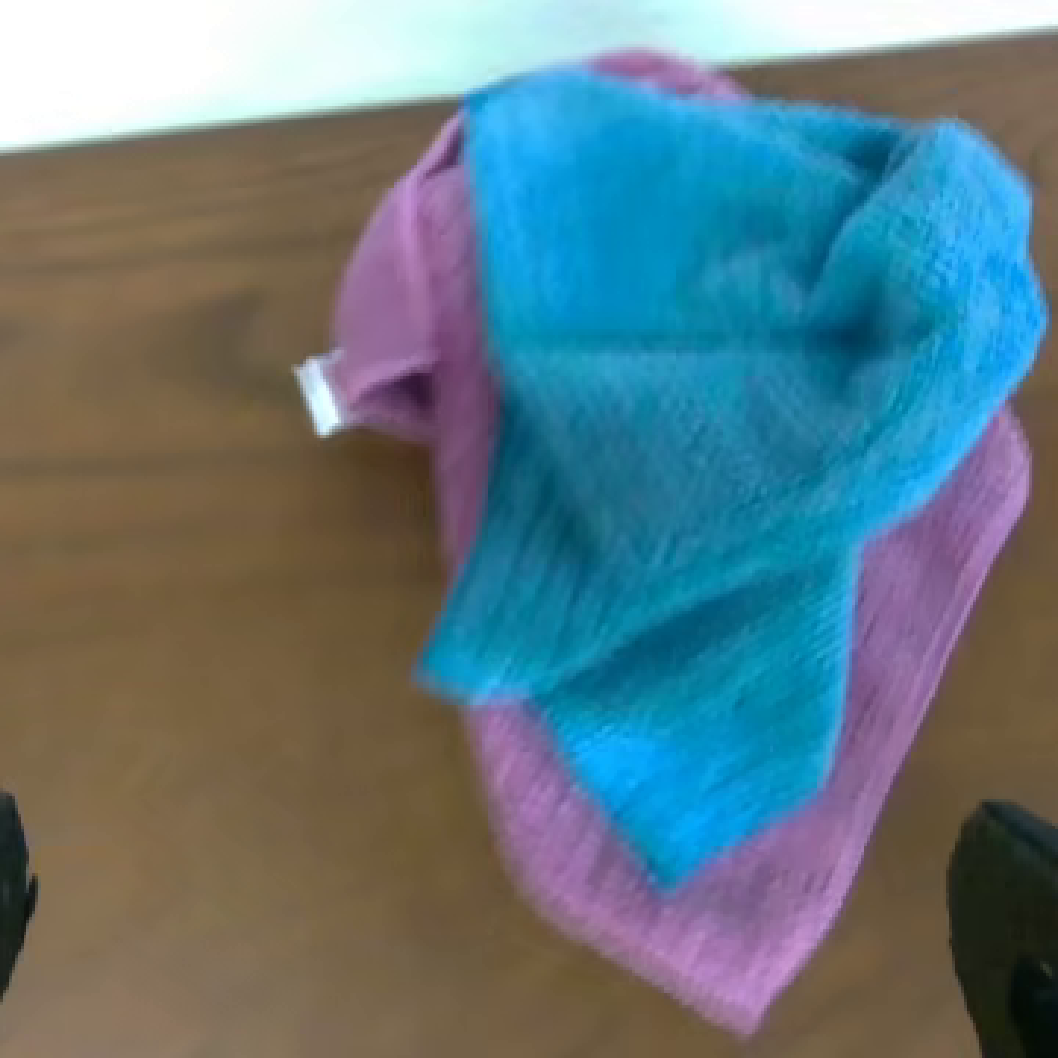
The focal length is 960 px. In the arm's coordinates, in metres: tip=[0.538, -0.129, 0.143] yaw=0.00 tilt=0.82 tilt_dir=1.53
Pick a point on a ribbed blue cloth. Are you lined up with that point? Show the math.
Ribbed blue cloth: at (765, 295)
Spot straight below the gripper: (456, 901)
Offset right in the image ≈ 0.070 m
Offset up in the image ≈ 0.132 m
Image right, in the arm's axes = (cos(yaw), sin(yaw)) = (cos(0.00), sin(0.00)) = (1.000, 0.000)
Image up, in the arm's axes = (-sin(yaw), cos(yaw)) = (0.000, 1.000)
Move = offset right · image right + offset up · image up = 0.070 · (1.000, 0.000) + 0.132 · (0.000, 1.000) = (0.070, 0.132) m
Goal = tip + move = (0.538, -0.129) + (0.070, 0.132) = (0.608, 0.003) m
Distance to move = √(0.070² + 0.132²) = 0.149 m
Lined up (within 0.02 m)? 0.149 ≥ 0.02, so no
